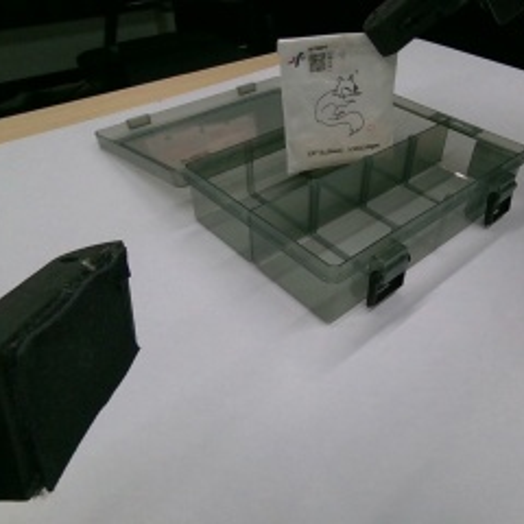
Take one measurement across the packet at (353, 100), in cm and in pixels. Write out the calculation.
Physical size ≈ 7.5 cm
Edges: (282, 106), (393, 97)
Apparent size = √((393 − 282)² + (106 − 97)²) = 111 px
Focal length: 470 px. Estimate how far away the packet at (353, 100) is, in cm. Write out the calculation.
Distance from the camera = focal length × physical size / apparent size = 470 × 7.5 / 111 = 31.8 cm
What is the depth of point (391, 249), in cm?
24.5
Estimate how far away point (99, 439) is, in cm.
19.4
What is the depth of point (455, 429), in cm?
20.5
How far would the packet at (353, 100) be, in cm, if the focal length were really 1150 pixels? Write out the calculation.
Distance from the camera = focal length × physical size / apparent size = 1150 × 7.5 / 111 = 77.7 cm
